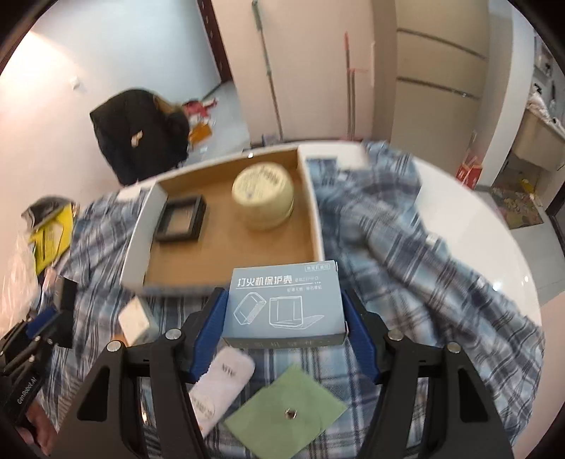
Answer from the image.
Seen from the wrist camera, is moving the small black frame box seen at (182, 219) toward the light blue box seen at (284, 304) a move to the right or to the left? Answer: Right
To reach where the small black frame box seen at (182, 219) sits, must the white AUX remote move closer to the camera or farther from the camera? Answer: Farther
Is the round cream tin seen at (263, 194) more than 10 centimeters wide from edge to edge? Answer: No
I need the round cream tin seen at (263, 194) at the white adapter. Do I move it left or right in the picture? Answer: Left
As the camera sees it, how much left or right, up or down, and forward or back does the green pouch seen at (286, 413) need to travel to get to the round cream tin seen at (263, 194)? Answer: Left 2.4 centimeters; up 20.4 centimeters; forward 8.9 centimeters
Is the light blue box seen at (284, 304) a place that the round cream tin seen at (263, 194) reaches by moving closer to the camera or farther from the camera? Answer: Closer
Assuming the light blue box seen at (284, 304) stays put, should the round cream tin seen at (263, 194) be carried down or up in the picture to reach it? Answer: Down
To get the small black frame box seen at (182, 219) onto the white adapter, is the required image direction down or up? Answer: Down
